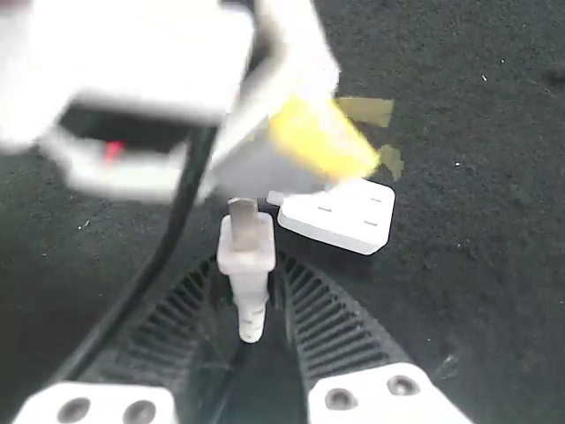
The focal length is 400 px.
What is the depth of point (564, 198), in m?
0.22
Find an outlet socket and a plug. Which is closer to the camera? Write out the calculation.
Outlet socket: at (341, 216), depth ~ 17.3 cm
Plug: at (245, 256), depth ~ 11.6 cm
Comparison: 11.6 < 17.3
Closer to the camera: plug
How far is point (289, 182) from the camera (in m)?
0.09
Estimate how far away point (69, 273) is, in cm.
16.7
